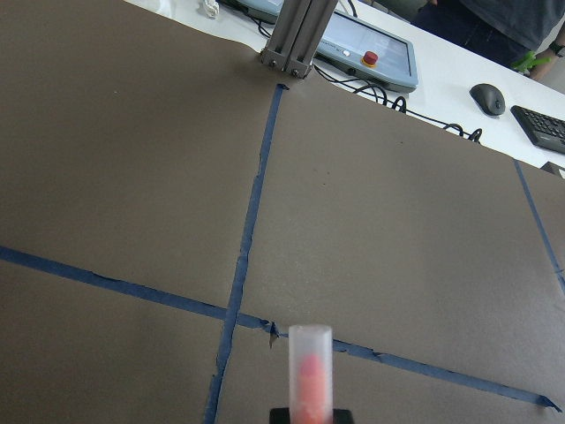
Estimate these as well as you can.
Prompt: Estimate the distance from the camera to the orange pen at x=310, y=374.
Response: 5.8 in.

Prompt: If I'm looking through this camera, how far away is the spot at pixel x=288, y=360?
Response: 12.5 in.

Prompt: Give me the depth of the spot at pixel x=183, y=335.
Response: 11.9 in.

